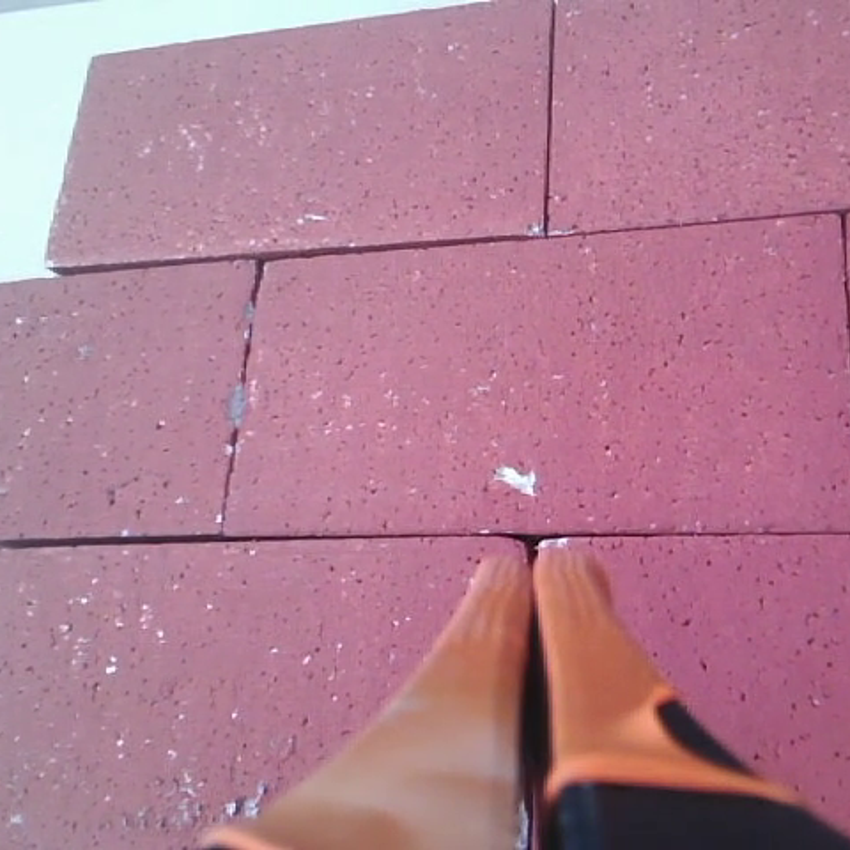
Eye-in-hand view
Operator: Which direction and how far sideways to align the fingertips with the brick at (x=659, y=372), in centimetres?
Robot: Right 4.6 cm.
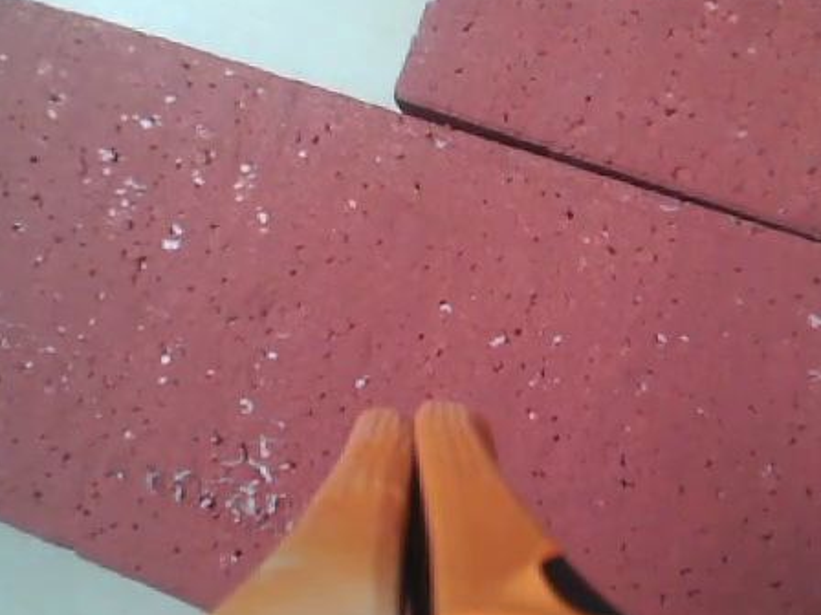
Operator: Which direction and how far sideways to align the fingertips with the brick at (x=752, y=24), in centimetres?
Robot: Right 7.5 cm.
